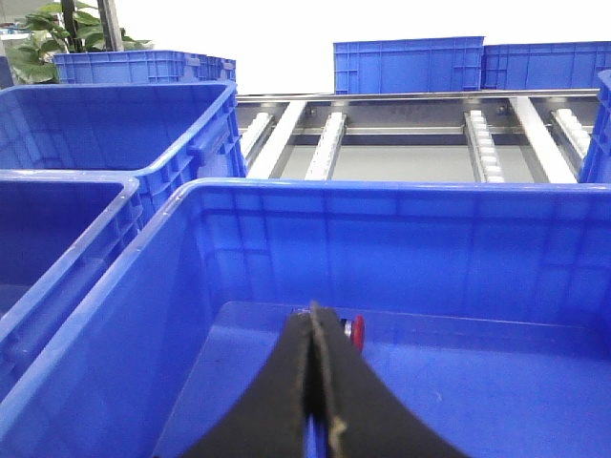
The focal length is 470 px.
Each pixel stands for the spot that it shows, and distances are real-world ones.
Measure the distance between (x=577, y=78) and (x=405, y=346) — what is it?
1520 mm

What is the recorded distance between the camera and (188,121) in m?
0.798

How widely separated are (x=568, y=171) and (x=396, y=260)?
0.417 metres

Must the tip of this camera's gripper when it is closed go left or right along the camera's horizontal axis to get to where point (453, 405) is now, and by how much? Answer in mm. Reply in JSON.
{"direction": "right", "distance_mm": 131}

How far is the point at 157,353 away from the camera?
40.8cm

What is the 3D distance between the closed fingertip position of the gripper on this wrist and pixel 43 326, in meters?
0.309

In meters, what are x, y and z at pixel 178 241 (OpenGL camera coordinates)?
(-0.117, -0.022, -0.443)

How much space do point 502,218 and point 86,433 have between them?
373 mm

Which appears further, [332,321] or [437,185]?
[437,185]

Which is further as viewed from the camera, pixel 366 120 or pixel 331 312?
pixel 366 120

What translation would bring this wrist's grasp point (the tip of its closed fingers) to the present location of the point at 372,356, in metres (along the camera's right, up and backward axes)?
(0.067, -0.107, -0.356)

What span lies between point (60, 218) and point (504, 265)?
1.551 ft

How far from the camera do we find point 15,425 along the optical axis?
10.16 inches

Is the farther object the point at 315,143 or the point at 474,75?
the point at 474,75

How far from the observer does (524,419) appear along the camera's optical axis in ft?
1.326

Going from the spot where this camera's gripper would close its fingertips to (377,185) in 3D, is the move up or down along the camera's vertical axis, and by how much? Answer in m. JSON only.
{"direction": "up", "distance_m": 0.063}

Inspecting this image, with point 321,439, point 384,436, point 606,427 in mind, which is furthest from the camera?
point 606,427

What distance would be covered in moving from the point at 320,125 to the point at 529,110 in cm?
44.8

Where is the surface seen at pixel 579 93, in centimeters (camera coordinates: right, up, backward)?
(58.5, 26.4, -100.1)

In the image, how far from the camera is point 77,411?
308mm

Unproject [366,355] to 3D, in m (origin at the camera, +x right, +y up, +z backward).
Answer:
(0.064, -0.138, -0.475)

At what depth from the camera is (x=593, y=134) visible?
0.662 m

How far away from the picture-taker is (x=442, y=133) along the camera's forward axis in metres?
1.054

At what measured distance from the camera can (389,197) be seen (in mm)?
439

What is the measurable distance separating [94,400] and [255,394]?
29.7cm

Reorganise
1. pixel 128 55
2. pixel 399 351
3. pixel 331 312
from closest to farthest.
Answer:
pixel 331 312 < pixel 399 351 < pixel 128 55

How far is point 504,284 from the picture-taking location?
468mm
